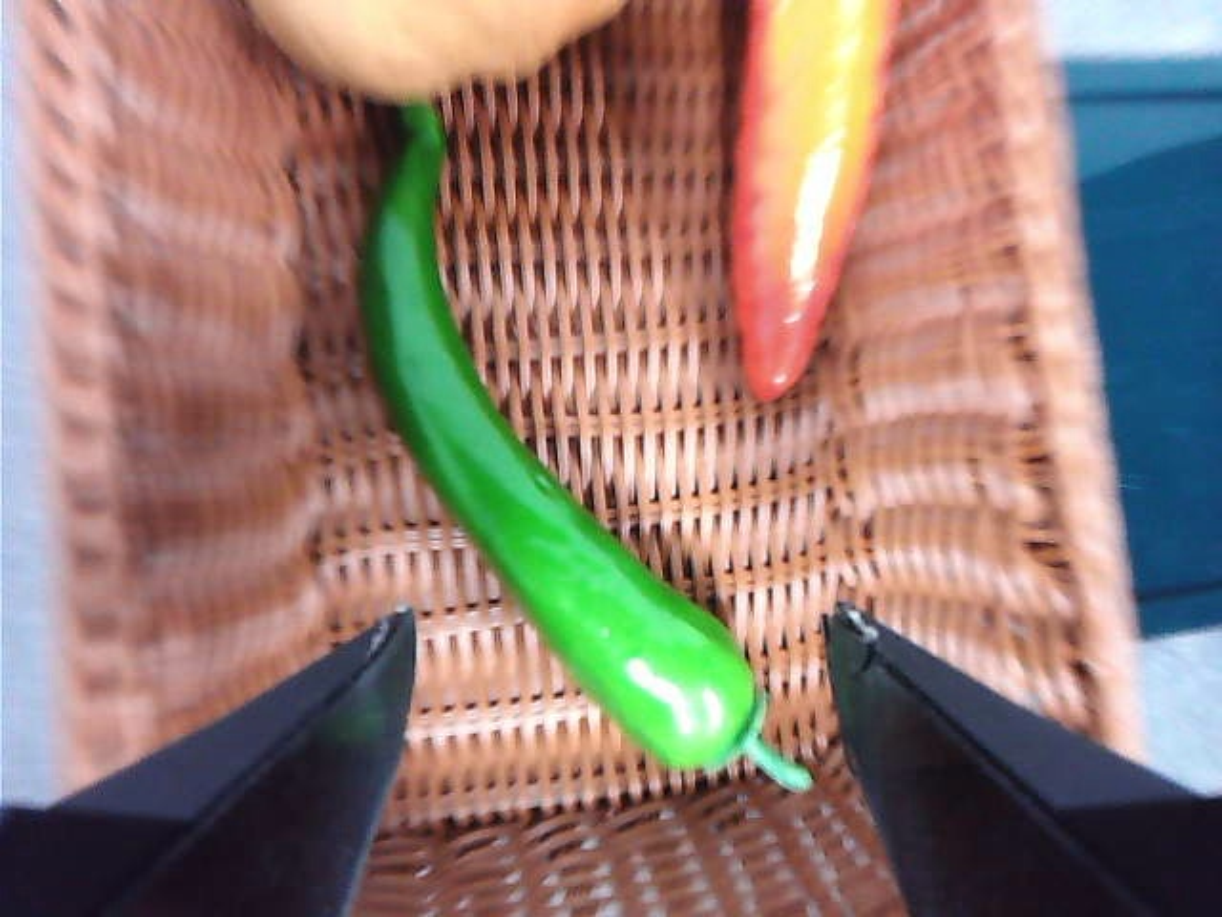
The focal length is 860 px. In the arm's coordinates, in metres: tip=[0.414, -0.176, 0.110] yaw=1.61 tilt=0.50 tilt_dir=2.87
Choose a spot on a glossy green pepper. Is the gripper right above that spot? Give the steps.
Glossy green pepper: pixel (514, 516)
Going straight down, the gripper lands at: (588, 616)
Offset right in the image ~ -0.015 m
Offset up in the image ~ 0.022 m
Image right, in the arm's axes = (cos(yaw), sin(yaw)) = (cos(1.61), sin(1.61)) = (-0.039, 0.999)
Image up, in the arm's axes = (-sin(yaw), cos(yaw)) = (-0.999, -0.039)
Move = offset right * image right + offset up * image up = -0.015 * (-0.039, 0.999) + 0.022 * (-0.999, -0.039) = (-0.021, -0.016) m
New position = tip + move = (0.414, -0.176) + (-0.021, -0.016) = (0.393, -0.192) m
Distance to move = sqrt((-0.021)**2 + (-0.016)**2) = 0.026 m
Lined up (within 0.02 m)? 0.026 >= 0.02, so no
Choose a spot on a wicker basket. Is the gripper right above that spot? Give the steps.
Wicker basket: pixel (917, 478)
Going straight down, the gripper lands at: (588, 616)
Offset right in the image ~ 0.085 m
Offset up in the image ~ 0.032 m
Image right, in the arm's axes = (cos(yaw), sin(yaw)) = (cos(1.61), sin(1.61)) = (-0.039, 0.999)
Image up, in the arm's axes = (-sin(yaw), cos(yaw)) = (-0.999, -0.039)
Move = offset right * image right + offset up * image up = 0.085 * (-0.039, 0.999) + 0.032 * (-0.999, -0.039) = (-0.035, 0.084) m
New position = tip + move = (0.414, -0.176) + (-0.035, 0.084) = (0.379, -0.092) m
Distance to move = sqrt((-0.035)**2 + 0.084**2) = 0.091 m
Lined up (within 0.02 m)? 0.091 >= 0.02, so no
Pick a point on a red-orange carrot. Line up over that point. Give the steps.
Red-orange carrot: pixel (802, 174)
Going straight down, the gripper lands at: (588, 616)
Offset right in the image ~ 0.053 m
Offset up in the image ~ 0.103 m
Image right, in the arm's axes = (cos(yaw), sin(yaw)) = (cos(1.61), sin(1.61)) = (-0.039, 0.999)
Image up, in the arm's axes = (-sin(yaw), cos(yaw)) = (-0.999, -0.039)
Move = offset right * image right + offset up * image up = 0.053 * (-0.039, 0.999) + 0.103 * (-0.999, -0.039) = (-0.105, 0.049) m
New position = tip + move = (0.414, -0.176) + (-0.105, 0.049) = (0.309, -0.127) m
Distance to move = sqrt((-0.105)**2 + 0.049**2) = 0.116 m
Lined up before moving (within 0.02 m)? 0.116 >= 0.02, so no
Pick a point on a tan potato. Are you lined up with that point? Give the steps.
Tan potato: pixel (419, 29)
Going straight down, the gripper lands at: (588, 616)
Offset right in the image ~ -0.035 m
Offset up in the image ~ 0.123 m
Image right, in the arm's axes = (cos(yaw), sin(yaw)) = (cos(1.61), sin(1.61)) = (-0.039, 0.999)
Image up, in the arm's axes = (-sin(yaw), cos(yaw)) = (-0.999, -0.039)
Move = offset right * image right + offset up * image up = -0.035 * (-0.039, 0.999) + 0.123 * (-0.999, -0.039) = (-0.122, -0.040) m
New position = tip + move = (0.414, -0.176) + (-0.122, -0.040) = (0.292, -0.216) m
Distance to move = sqrt((-0.122)**2 + (-0.040)**2) = 0.128 m
Lined up (within 0.02 m)? 0.128 >= 0.02, so no
